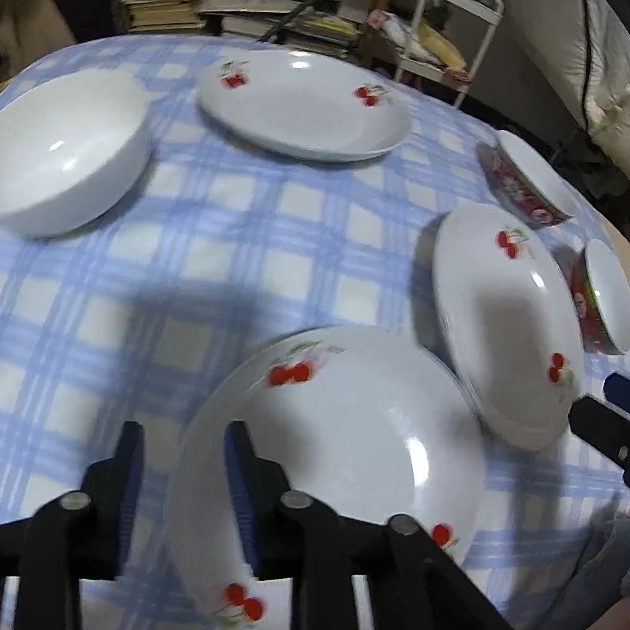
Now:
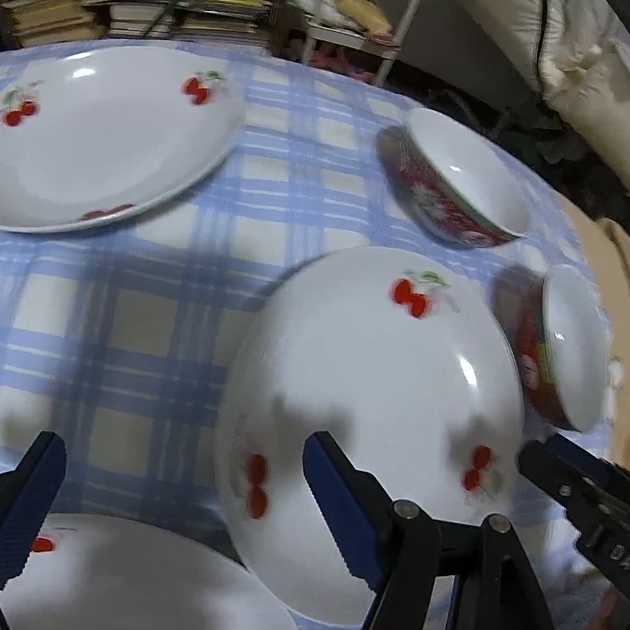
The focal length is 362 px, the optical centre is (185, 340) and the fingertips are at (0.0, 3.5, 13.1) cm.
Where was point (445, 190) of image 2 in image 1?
[524, 181]
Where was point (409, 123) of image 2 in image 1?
[499, 138]
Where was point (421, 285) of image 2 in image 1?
[513, 237]
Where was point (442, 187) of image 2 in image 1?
[522, 179]
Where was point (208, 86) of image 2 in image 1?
[375, 94]
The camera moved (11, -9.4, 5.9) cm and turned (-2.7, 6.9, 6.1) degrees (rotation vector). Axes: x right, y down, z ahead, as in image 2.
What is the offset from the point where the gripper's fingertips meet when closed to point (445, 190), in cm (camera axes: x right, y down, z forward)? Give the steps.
In image 1: (524, 181)
Lens distortion: too large to triangulate
Estimated depth ≈ 14.9 cm
Right of the camera ≈ 14.5 cm
Down from the camera ≈ -8.3 cm
From the fingertips = (right, down, depth) - fingertips = (14.5, -8.3, 14.9) - (0.0, 3.5, 13.1) = (14.5, -11.8, 1.8) cm
Between the fingers? no
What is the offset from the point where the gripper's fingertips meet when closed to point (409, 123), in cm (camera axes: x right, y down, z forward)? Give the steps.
In image 1: (499, 138)
Lens distortion: too large to triangulate
Estimated depth ≈ 16.1 cm
Right of the camera ≈ 14.0 cm
Down from the camera ≈ -13.5 cm
From the fingertips = (right, down, depth) - fingertips = (14.0, -13.5, 16.1) - (0.0, 3.5, 13.1) = (14.0, -17.0, 3.0) cm
Between the fingers? no
